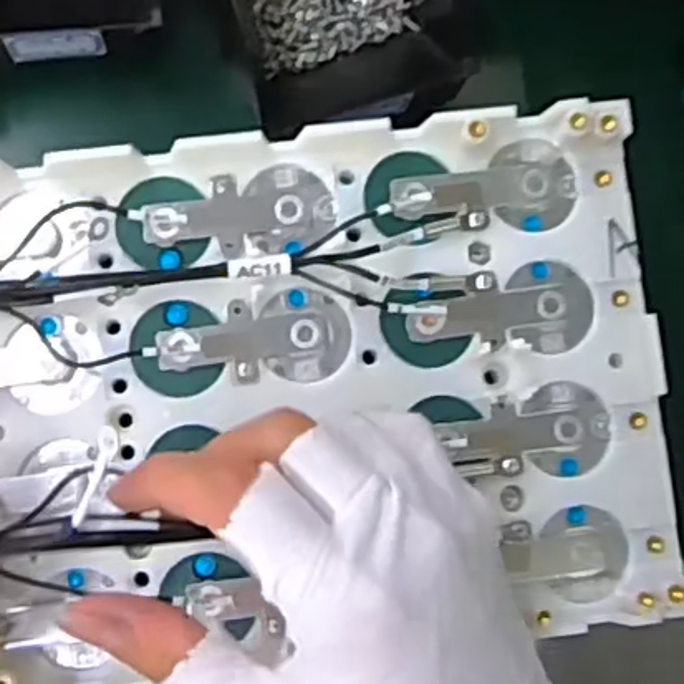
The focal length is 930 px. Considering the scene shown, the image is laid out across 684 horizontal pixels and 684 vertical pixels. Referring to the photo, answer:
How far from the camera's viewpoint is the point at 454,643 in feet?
0.748

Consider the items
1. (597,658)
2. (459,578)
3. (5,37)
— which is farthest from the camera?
(597,658)

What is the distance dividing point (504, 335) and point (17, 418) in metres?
0.165

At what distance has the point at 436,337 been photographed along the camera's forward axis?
317mm

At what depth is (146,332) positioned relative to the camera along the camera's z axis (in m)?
0.308

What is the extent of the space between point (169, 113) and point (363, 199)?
0.207 m

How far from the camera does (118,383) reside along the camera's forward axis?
1.002ft

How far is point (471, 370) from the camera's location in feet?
1.036

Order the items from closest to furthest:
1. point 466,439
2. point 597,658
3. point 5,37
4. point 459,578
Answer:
point 459,578, point 466,439, point 5,37, point 597,658

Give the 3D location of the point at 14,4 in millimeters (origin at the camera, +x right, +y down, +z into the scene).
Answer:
(-160, -163, 456)

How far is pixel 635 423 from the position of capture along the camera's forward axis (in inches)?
12.68

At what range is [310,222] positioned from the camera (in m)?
0.316

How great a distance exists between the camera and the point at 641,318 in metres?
0.323

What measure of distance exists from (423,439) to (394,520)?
52 mm

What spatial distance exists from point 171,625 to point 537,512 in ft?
0.451

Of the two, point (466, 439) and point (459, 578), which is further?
point (466, 439)

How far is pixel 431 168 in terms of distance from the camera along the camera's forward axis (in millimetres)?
327

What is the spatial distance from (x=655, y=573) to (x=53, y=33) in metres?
0.340

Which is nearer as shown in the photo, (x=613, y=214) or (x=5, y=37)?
(x=613, y=214)

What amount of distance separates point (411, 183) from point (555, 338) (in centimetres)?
7.2

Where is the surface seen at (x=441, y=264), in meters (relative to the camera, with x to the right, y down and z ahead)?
(0.033, -0.025, 0.319)

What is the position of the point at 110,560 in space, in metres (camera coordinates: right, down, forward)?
(-0.077, 0.073, 0.298)
